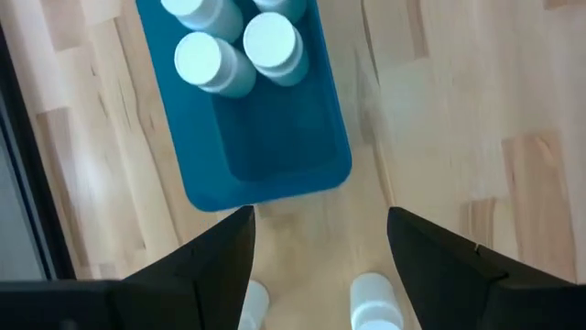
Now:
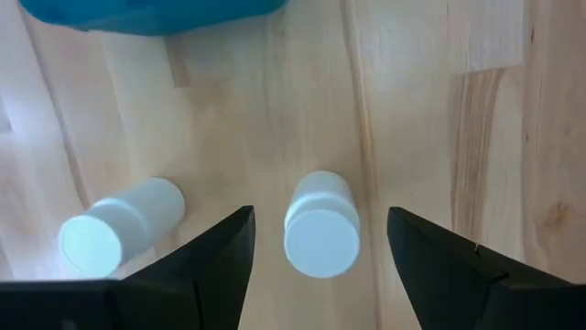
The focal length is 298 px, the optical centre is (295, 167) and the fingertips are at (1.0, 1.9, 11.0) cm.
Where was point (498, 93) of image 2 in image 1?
[495, 214]
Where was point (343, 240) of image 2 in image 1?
out of view
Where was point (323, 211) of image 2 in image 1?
[380, 320]
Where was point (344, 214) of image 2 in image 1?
[393, 321]
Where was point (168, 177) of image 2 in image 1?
[256, 279]
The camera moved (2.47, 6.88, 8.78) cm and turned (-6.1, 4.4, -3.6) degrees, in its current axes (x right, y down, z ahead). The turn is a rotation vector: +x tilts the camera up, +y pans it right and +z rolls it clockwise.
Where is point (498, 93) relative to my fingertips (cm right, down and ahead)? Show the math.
Match in image 1: (495, 214)
Lens distortion: small
Without the rotation = (495, 214) rotated by (6.1, -4.4, 3.6) degrees = (459, 192)
Disparity in y = 192 − 93 = 99 px
Pixels from centre = 192 − 167 = 25 px
Depth = (focal length × move down − pixels from centre × move ahead) / disparity = (298 × 6.88 − 25 × 8.78) / 99 = (2050.24 − 219.5) / 99 = 1830.74 / 99 = 18.5 cm
Right of the camera ≈ 12.8 cm
Down from the camera ≈ -4.7 cm
Offset = (right, down, depth) − fingertips = (12.8, -4.7, 18.5) − (1.0, 1.9, 11.0) = (11.8, -6.6, 7.5) cm
If I closed now, would that point be between the fingertips? no
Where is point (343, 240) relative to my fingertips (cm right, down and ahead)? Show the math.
Match in image 1: out of view, so can't triangulate
Depth by eye ≈ 13.7 cm
Right of the camera = (x − centre x) × depth / focal length = (343 − 295) × 13.7 / 298 = 2.2 cm
Down from the camera = (y − centre y) × depth / focal length = (240 − 167) × 13.7 / 298 = 3.4 cm
Offset = (right, down, depth) − fingertips = (2.2, 3.4, 13.7) − (1.0, 1.9, 11.0) = (1.2, 1.5, 2.7) cm
If I closed now, would that point be between the fingertips? no
